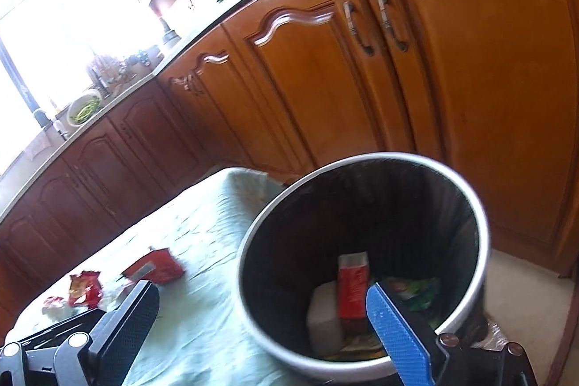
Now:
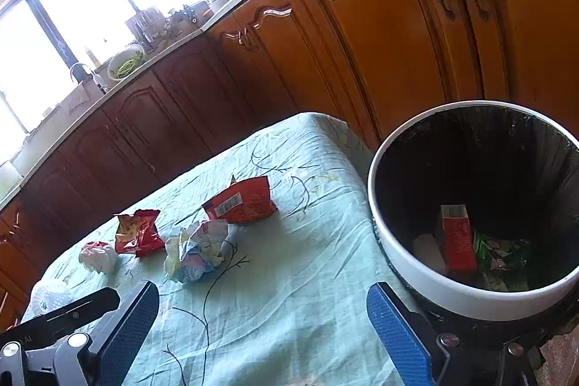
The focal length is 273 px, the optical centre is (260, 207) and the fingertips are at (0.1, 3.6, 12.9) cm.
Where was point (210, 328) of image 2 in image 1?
[134, 370]
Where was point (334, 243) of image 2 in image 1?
[218, 304]
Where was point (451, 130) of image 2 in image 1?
[337, 189]
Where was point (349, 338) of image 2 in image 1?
[218, 383]
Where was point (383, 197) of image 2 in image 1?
[265, 263]
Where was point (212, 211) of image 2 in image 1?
[129, 278]
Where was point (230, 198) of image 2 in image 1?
[143, 266]
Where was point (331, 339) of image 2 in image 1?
[207, 383]
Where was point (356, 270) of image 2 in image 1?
[230, 330]
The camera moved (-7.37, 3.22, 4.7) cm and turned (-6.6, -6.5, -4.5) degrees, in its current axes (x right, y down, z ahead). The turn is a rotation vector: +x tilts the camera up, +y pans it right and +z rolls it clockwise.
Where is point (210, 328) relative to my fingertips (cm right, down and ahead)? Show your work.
Same point in image 1: (134, 370)
Lens distortion: too large to triangulate
Estimated depth ≈ 20.4 cm
Right of the camera ≈ -4.1 cm
Down from the camera ≈ 9.9 cm
Offset = (right, down, depth) - fingertips = (-4.1, 9.9, 20.4) - (0.1, 3.6, 12.9) = (-4.2, 6.3, 7.5) cm
Would closing now pinch that exact spot? no
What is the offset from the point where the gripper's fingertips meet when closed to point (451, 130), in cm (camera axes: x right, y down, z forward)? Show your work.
Same point in image 1: (337, 189)
Lens distortion: too large to triangulate
Estimated depth ≈ 20.7 cm
Right of the camera ≈ 18.3 cm
Down from the camera ≈ -7.3 cm
Offset = (right, down, depth) - fingertips = (18.3, -7.3, 20.7) - (0.1, 3.6, 12.9) = (18.2, -10.9, 7.8) cm
Would closing now pinch that exact spot? no
